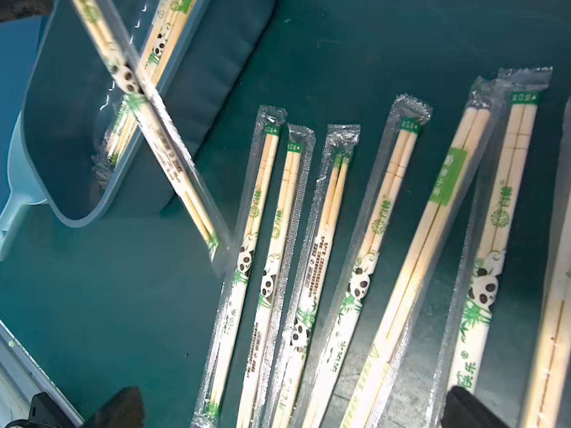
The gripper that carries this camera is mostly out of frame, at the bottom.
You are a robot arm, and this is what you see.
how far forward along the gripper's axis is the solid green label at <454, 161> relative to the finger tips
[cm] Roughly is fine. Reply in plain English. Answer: Depth-wise, along the approach, the solid green label at <454, 161> lies in front of the fingers by 10 centimeters.
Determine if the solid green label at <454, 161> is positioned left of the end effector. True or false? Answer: false
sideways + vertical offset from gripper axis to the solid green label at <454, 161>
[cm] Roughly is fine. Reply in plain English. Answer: In the gripper's own frame, pointing the fingers straight at the solid green label at <454, 161> calls for a shift of 9 centimeters to the right and 4 centimeters up.
